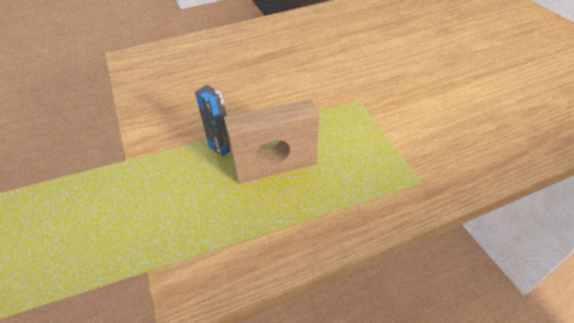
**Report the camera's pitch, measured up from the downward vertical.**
42 deg

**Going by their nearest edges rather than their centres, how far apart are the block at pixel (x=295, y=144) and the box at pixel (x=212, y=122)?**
27 millimeters

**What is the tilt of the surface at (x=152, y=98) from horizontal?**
0 deg

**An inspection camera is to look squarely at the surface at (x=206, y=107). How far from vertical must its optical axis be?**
90 deg

